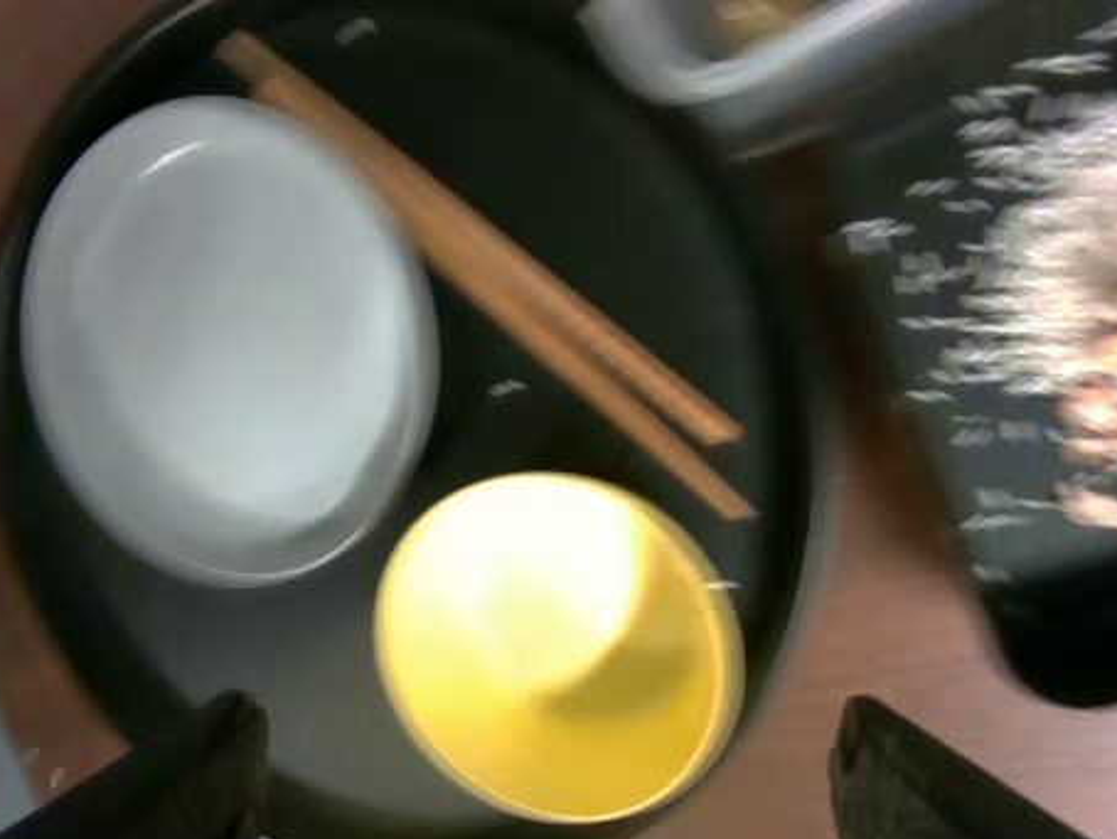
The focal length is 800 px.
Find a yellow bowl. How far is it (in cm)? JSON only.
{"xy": [559, 643], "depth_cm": 30.7}
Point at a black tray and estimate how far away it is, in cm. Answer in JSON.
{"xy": [471, 75], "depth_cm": 28.2}
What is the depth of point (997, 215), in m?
0.241
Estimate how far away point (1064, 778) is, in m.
0.267
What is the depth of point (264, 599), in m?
0.352
